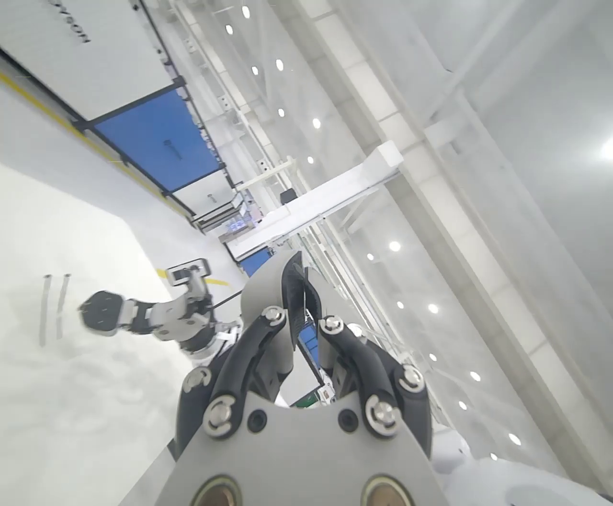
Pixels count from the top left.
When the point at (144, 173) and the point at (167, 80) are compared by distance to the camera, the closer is the point at (167, 80).
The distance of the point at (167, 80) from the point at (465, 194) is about 3.17 metres.
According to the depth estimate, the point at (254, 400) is 0.07 metres from the camera.
